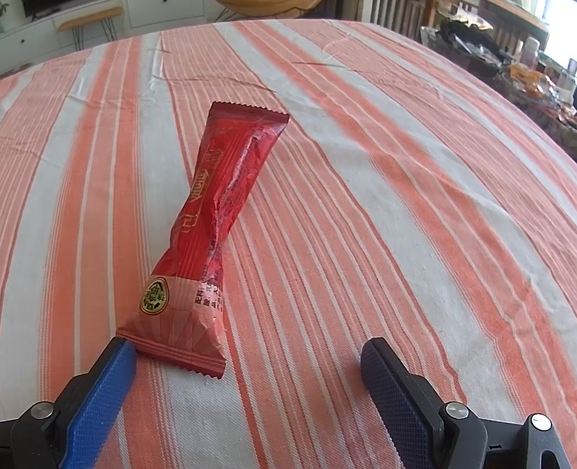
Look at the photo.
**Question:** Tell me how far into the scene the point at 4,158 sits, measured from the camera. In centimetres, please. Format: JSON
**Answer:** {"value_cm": 18.8}

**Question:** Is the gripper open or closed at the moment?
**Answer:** Open

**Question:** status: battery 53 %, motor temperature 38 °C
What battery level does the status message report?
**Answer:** The battery level is 53 %.

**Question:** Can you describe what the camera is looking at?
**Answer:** A shiny red packet lies on a table covered with a white cloth with coral-coloured stripes. The two dark tips of a gripper reach in from the bottom of the view. In the background there are pale cabinets, some wooden furniture legs and a cluttered area at the top right.

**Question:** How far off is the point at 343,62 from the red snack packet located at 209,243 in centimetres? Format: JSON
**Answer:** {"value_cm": 30.3}

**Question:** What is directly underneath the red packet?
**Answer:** The red packet is lying on a striped cloth.

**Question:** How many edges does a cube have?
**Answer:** Twelve edges

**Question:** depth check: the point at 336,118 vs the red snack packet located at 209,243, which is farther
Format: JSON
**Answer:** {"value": "point at 336,118"}

